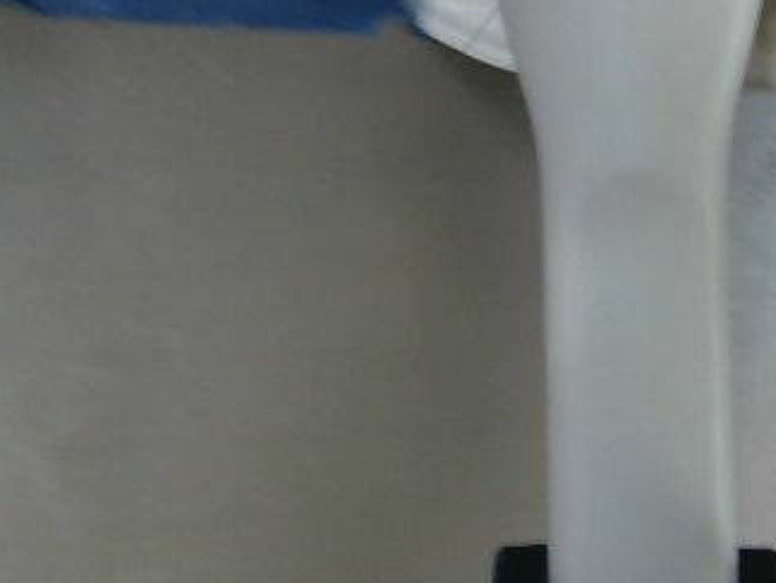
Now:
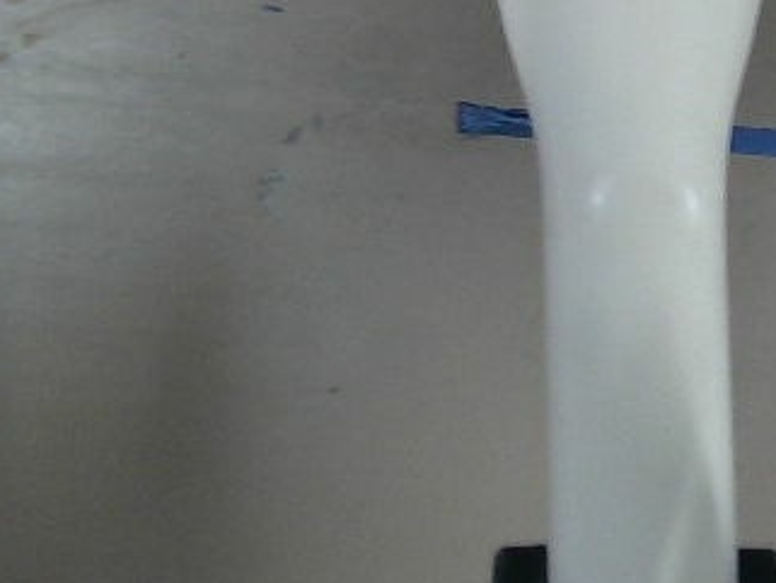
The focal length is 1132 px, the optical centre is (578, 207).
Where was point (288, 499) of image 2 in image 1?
out of view
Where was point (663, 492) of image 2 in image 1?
moved
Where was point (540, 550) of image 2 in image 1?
on the gripper
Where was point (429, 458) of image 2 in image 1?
out of view
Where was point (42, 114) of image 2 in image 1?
out of view
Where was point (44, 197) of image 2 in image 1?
out of view
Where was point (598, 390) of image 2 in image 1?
moved
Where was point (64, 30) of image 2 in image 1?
out of view
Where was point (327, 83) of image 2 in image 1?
out of view
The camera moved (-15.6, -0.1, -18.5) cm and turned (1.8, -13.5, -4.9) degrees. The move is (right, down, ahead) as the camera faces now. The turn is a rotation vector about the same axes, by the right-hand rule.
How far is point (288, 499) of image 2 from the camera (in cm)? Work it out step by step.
In image 1: out of view, so can't triangulate
Estimated depth ≈ 44.1 cm
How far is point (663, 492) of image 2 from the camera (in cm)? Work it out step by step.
In image 1: it moved, so can't triangulate
Estimated depth ≈ 13.7 cm
